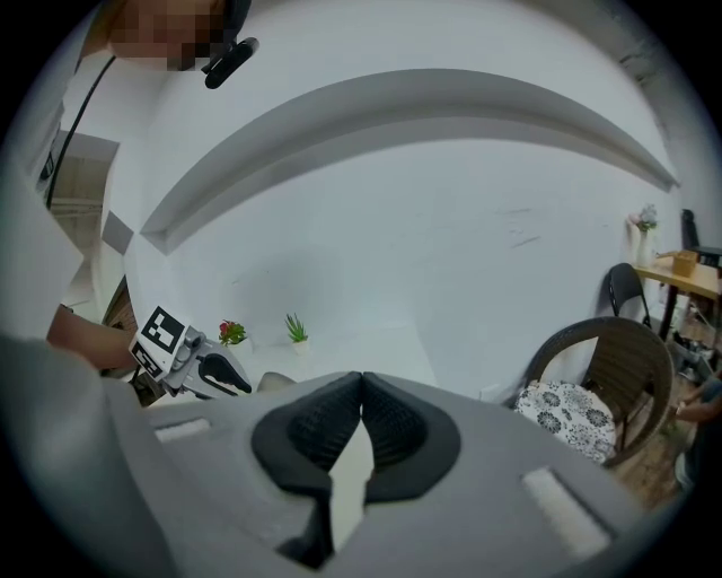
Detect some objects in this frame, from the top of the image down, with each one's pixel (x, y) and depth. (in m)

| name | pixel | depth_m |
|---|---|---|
| green potted plant | [298, 335] | 0.511 |
| green potted plant | [232, 335] | 0.531 |
| white flower vase | [301, 349] | 0.505 |
| white flower vase | [243, 350] | 0.542 |

